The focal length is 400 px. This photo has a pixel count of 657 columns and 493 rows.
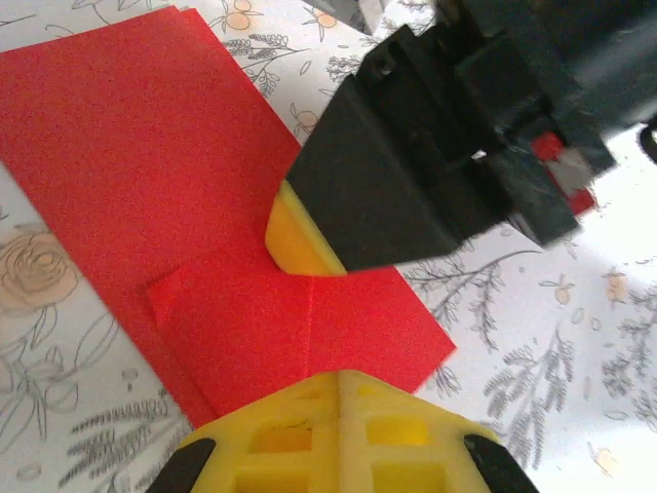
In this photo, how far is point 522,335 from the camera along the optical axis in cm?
18.3

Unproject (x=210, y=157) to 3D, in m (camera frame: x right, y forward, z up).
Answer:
(-0.049, 0.163, 0.037)

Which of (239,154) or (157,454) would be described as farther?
(239,154)

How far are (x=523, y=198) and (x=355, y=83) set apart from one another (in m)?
0.057

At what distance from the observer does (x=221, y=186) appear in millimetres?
160

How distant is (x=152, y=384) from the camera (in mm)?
130

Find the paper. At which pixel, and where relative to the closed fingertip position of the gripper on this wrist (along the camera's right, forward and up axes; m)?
(133,154), offset (-0.078, 0.059, 0.070)

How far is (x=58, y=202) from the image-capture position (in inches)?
5.46

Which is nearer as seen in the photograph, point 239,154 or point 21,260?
point 21,260

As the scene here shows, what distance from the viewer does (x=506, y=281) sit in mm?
191

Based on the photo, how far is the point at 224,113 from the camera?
0.172 meters

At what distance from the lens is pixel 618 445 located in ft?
0.591

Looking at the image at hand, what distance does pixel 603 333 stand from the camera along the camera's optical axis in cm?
20.0

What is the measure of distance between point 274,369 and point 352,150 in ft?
0.267

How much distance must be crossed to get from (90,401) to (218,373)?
0.127 ft

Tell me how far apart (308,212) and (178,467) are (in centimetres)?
8.0

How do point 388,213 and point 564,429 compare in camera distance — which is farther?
point 564,429

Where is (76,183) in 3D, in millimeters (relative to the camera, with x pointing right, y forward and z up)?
(-92, 143, 23)
